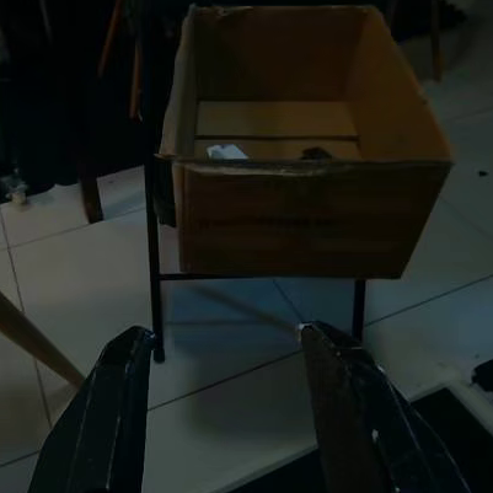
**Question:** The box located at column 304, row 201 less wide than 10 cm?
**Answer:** No

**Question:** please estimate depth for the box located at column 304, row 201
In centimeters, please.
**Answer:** 53.7 cm

